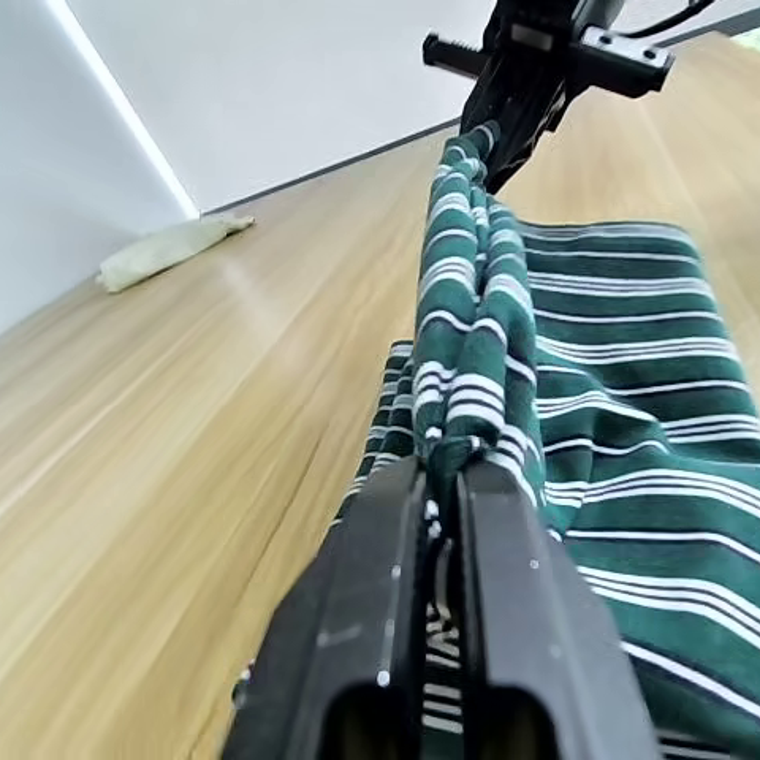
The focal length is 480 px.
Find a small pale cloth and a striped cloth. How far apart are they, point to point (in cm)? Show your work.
Small pale cloth: at (170, 246), depth ≈ 65.5 cm
Striped cloth: at (681, 553), depth ≈ 11.0 cm
Offset across the image ≈ 48.8 cm
Depth offset = 65.5 - 11.0 = 54.5 cm
Total distance = sqrt(offset across the image^2 + depth offset^2) = sqrt(48.8^2 + 54.5^2) = 73.2 cm
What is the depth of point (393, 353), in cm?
23.8
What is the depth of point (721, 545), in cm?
10.9
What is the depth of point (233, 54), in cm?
76.8
